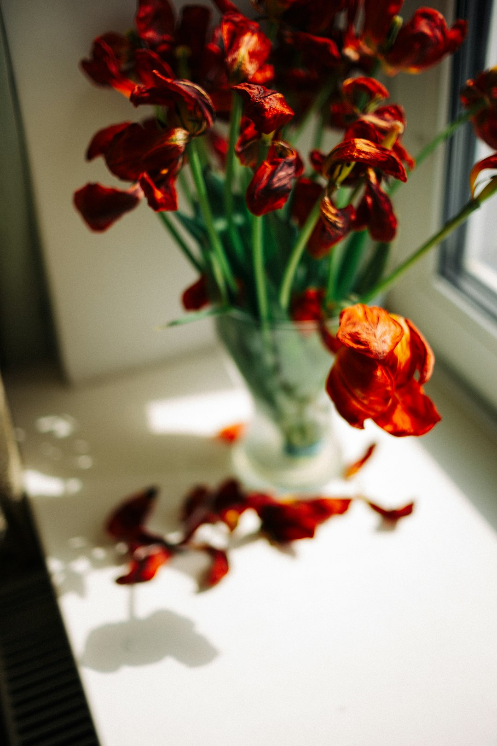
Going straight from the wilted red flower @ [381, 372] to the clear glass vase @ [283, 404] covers 20.7 cm.
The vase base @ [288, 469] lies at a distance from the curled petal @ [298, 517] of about 7.2 cm.
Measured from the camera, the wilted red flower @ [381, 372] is 66.5 cm away.
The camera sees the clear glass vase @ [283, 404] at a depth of 86.2 cm.
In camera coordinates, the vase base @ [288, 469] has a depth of 91.8 cm.
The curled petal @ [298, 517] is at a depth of 85.4 cm.
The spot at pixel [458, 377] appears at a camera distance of 96.3 cm.
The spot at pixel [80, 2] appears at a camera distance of 84.3 cm.
